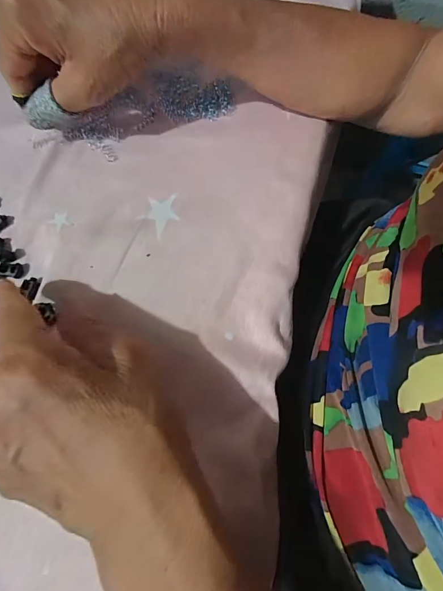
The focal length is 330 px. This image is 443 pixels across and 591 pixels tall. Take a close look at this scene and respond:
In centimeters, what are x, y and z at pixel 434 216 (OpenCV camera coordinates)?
(11.3, -4.2, 16.0)

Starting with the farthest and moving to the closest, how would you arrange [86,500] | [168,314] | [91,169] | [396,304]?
[91,169], [168,314], [396,304], [86,500]

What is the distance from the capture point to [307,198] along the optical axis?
0.242m

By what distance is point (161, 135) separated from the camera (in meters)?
0.268

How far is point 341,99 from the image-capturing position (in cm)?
23.0

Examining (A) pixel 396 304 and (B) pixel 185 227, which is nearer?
(A) pixel 396 304

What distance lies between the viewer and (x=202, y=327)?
0.740ft

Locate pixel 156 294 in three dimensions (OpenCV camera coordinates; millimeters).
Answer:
(-44, -3, 234)

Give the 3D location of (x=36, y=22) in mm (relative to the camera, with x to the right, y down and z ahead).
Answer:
(-106, -158, 181)

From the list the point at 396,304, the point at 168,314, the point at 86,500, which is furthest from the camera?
the point at 168,314

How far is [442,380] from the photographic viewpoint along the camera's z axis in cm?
13.2

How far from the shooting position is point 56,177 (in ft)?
0.860

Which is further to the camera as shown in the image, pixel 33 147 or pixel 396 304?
pixel 33 147

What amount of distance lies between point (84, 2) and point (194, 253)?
6.42 inches

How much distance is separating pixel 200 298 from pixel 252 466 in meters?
0.108

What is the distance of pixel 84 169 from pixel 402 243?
0.794ft

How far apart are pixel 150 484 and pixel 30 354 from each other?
7.5 cm

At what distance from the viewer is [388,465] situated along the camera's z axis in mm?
181

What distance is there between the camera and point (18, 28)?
0.185 m

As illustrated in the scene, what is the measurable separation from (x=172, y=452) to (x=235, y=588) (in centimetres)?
5.5

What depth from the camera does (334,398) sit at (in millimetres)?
219

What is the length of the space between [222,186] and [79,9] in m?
0.136

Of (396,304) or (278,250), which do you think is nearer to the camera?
(396,304)
